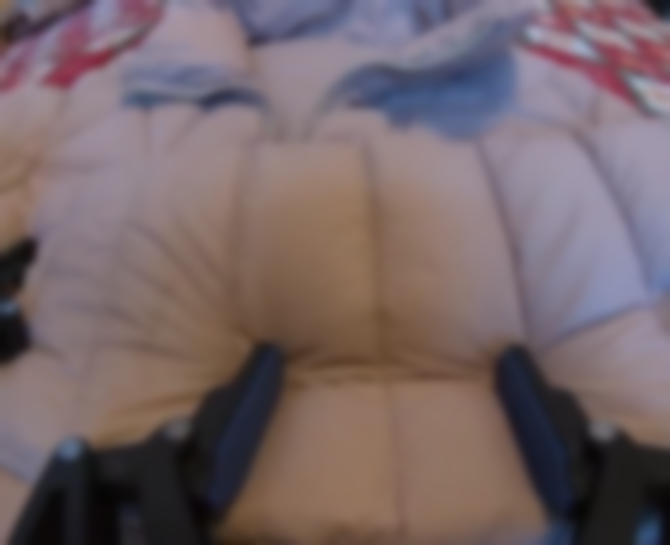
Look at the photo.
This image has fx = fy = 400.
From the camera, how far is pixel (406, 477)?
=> Its depth is about 0.077 meters.
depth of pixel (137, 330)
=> 0.105 meters, roughly.
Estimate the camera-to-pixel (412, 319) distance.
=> The camera is 0.109 meters from pixel (412, 319).
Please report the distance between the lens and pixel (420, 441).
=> Somewhere near 0.085 meters.
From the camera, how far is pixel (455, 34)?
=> It's about 0.161 meters away.
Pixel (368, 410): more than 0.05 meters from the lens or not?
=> Yes
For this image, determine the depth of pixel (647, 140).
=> Its depth is about 0.121 meters.
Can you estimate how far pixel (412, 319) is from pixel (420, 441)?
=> I'd say 0.036 meters.
